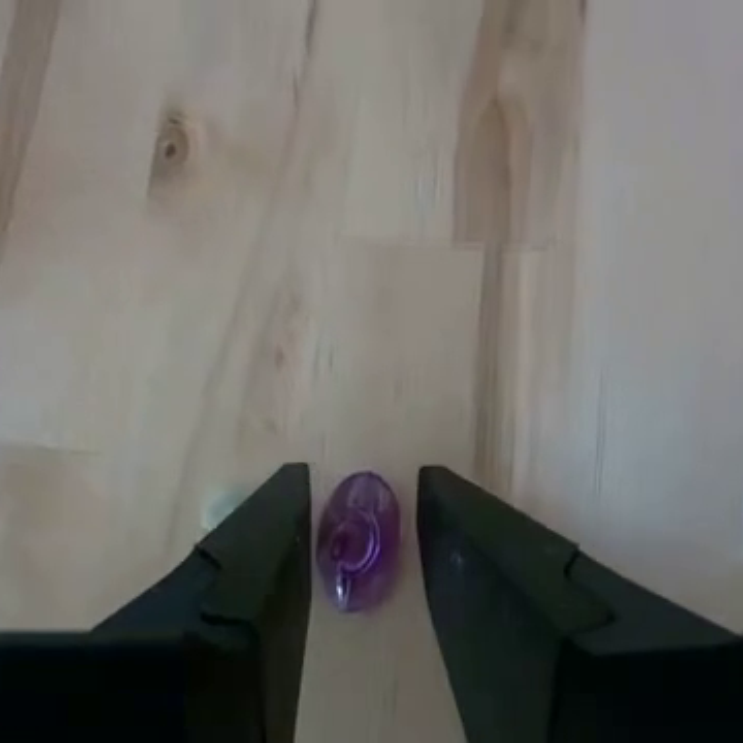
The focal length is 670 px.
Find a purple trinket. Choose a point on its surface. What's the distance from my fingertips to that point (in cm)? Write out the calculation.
Where the fingertips would meet: at (367, 494), depth ≈ 11.0 cm
Purple trinket: at (358, 539), depth ≈ 11.5 cm
Forward = object depth - fingertip depth = 11.5 - 11.0 = 0.5 cm
Right of the fingertips ≈ -0.1 cm
Down from the fingertips ≈ 0.9 cm
Straight-line distance = √(forward² + right² + down²) = √(0.5² + (-0.1)² + 0.9²) = 1.0 cm
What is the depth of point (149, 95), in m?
0.148
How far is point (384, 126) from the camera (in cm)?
13.4
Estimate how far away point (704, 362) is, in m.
0.114
